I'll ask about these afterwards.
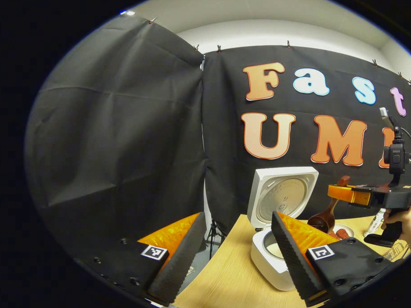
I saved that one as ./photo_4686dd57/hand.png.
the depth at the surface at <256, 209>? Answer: 0.340 m
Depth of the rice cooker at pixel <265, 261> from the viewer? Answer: 0.251 m
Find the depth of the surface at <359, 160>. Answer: 0.449 m
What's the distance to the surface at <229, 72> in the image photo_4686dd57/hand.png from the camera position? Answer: 0.869 m
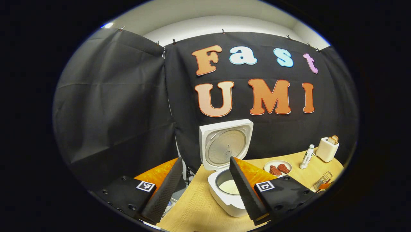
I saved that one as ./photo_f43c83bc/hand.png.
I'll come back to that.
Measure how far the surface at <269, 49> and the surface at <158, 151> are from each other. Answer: 1.362 m
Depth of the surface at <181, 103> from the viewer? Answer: 0.893 m
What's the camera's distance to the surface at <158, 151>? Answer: 0.712 m
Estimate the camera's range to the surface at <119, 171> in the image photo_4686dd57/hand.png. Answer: 0.502 m
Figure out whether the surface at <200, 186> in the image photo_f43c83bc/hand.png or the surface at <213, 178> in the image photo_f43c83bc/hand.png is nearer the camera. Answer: the surface at <213, 178> in the image photo_f43c83bc/hand.png
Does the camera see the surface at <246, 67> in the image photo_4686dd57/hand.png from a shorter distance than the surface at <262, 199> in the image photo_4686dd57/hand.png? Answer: no
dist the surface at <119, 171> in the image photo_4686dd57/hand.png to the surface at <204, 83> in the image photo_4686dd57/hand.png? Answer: 0.876 m
